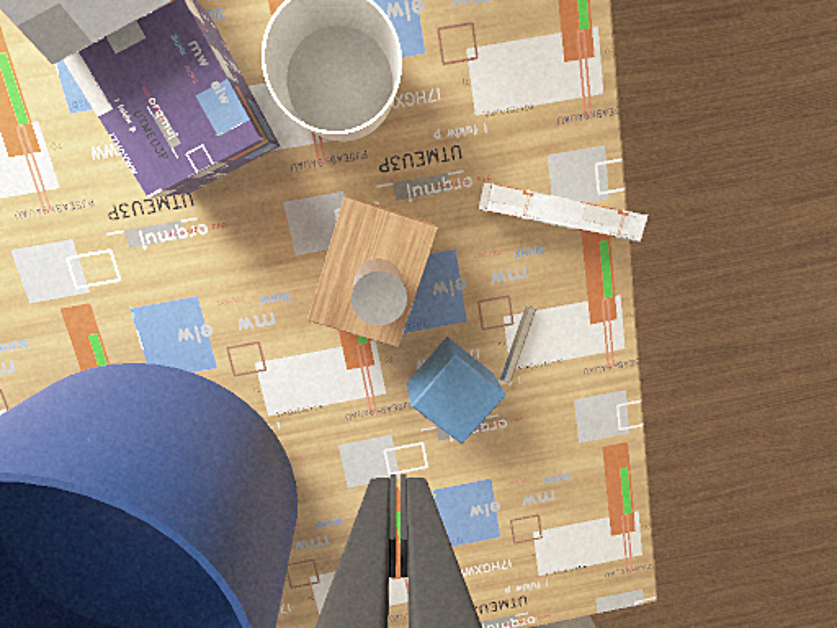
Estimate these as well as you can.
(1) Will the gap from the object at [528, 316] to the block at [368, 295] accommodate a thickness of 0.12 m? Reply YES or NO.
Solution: NO
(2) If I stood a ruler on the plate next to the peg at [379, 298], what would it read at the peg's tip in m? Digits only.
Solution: 0.04
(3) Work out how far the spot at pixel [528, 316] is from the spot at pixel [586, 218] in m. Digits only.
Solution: 0.07
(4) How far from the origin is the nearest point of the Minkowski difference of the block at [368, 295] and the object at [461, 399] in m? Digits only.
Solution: 0.03
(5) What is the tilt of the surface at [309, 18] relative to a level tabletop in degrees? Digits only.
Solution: 89
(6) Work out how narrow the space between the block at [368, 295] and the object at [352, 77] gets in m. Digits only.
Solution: 0.03
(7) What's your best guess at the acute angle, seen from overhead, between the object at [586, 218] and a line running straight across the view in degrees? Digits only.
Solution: 11
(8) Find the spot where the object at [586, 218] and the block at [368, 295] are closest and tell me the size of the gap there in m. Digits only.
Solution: 0.03
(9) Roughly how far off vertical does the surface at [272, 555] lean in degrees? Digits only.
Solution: 1
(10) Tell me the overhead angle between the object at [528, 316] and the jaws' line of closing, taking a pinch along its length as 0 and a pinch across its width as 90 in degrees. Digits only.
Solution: 74
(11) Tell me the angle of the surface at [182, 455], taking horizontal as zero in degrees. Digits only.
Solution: 89
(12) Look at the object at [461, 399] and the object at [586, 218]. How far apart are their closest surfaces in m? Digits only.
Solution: 0.08
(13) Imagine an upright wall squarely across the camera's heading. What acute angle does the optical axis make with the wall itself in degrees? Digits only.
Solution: 14
